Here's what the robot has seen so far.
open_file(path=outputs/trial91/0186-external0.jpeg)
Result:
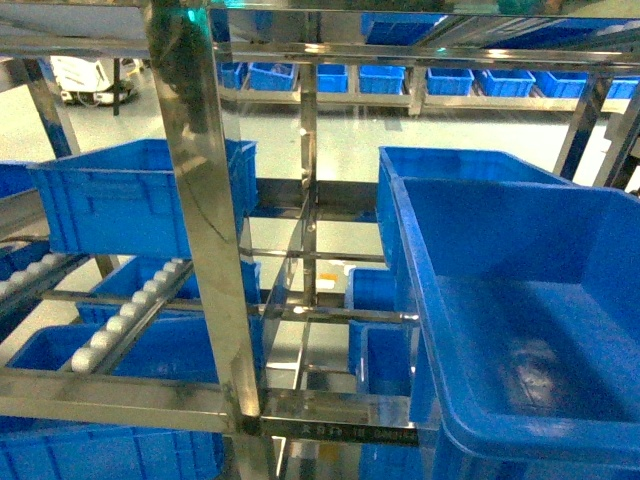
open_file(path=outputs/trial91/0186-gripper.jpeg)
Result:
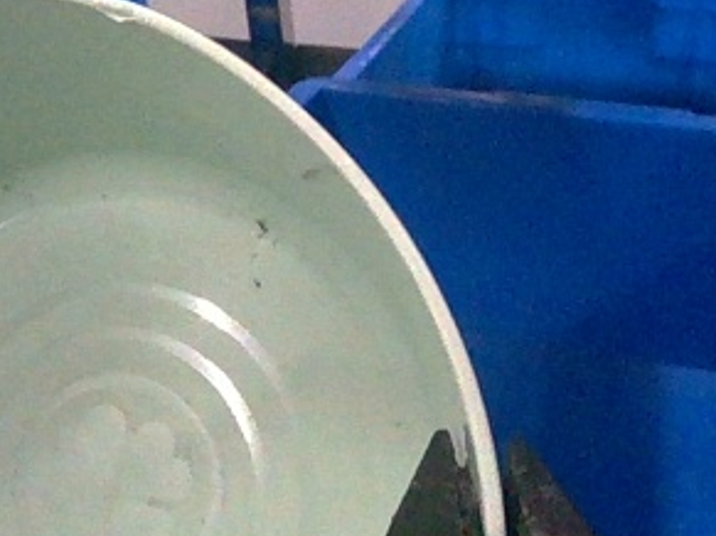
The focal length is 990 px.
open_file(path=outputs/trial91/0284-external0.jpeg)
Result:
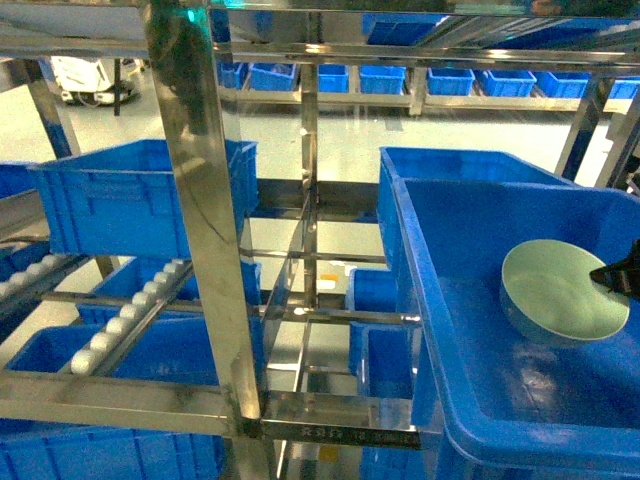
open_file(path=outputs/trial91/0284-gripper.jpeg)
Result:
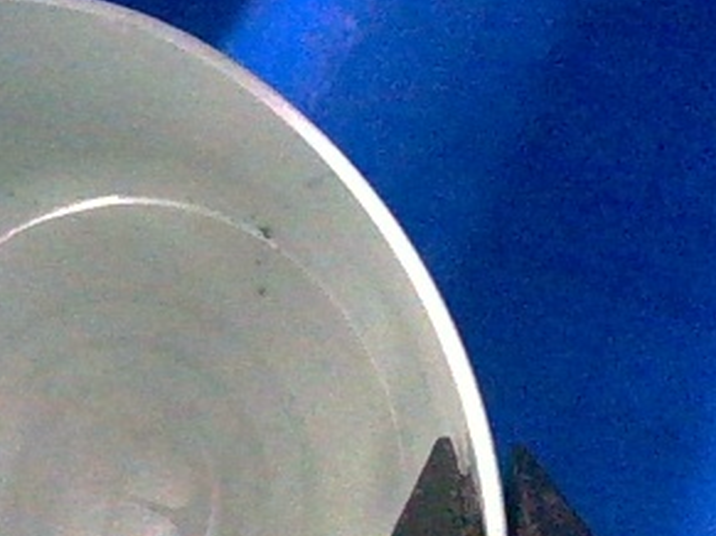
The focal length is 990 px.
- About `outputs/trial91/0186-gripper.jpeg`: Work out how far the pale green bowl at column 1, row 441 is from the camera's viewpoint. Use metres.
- 0.14 m
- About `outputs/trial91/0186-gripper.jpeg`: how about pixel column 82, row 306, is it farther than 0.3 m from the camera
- No
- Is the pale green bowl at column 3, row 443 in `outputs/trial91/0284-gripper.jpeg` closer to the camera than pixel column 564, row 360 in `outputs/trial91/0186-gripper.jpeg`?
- Yes
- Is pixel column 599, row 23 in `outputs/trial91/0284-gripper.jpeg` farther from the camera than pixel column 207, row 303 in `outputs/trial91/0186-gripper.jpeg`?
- Yes
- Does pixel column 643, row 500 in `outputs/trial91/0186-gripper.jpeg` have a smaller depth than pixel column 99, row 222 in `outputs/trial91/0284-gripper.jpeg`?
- No
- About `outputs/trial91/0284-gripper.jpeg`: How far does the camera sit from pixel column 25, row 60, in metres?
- 0.11 m
